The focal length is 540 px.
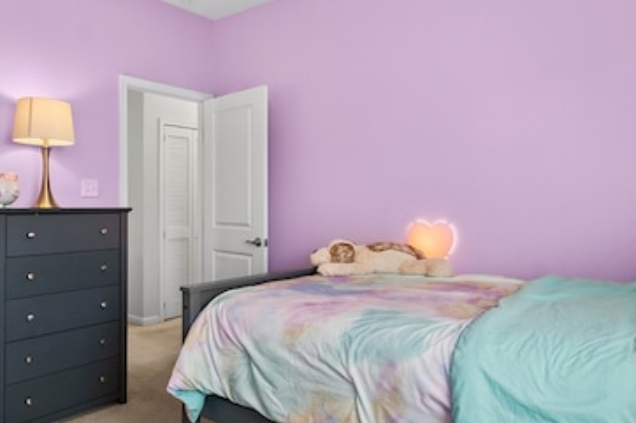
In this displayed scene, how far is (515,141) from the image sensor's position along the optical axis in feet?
10.2

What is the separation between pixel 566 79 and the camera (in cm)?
294

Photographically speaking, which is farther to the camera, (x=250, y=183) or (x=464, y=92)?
(x=250, y=183)

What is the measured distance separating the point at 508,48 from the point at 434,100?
1.65 feet

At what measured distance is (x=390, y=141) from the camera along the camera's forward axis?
357cm

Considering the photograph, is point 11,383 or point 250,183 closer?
point 11,383

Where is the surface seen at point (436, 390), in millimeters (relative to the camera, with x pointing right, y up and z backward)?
(326, -502, -1559)

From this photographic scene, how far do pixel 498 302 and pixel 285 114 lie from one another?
7.97ft

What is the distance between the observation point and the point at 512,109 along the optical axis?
311cm

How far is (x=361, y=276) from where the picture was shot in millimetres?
3003

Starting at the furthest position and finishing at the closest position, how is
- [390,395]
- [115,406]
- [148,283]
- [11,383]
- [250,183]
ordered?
[148,283]
[250,183]
[115,406]
[11,383]
[390,395]

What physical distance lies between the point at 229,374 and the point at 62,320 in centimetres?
129

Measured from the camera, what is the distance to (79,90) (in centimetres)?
342

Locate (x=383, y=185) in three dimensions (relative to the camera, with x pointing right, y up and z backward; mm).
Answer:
(421, 179, -3590)

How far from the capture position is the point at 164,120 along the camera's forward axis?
5.15m

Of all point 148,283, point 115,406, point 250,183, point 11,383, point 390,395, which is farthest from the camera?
point 148,283

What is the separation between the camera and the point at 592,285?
2536 millimetres

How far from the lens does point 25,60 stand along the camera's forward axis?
3.11 meters

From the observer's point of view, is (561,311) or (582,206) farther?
(582,206)

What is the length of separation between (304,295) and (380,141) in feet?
5.46

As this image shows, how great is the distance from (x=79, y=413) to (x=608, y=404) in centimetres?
264

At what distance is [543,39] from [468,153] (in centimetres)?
72

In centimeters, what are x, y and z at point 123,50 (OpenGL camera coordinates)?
(-141, 117, -372)
